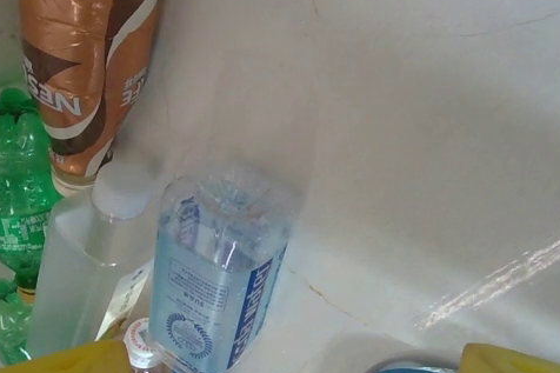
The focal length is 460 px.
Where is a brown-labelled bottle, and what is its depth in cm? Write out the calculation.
Position in the image: (85, 46)
Edges: (24, 55), (151, 55)
Size in the image = 151 - 24 = 127 px
Actual size: about 5.6 cm
Depth = focal length * actual size / size in the image = 460 * 5.6 / 127 = 20.3 cm
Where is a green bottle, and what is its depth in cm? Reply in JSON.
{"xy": [8, 181], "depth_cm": 28.8}
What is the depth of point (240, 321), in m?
0.231
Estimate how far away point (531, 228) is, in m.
0.186
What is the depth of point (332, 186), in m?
0.226
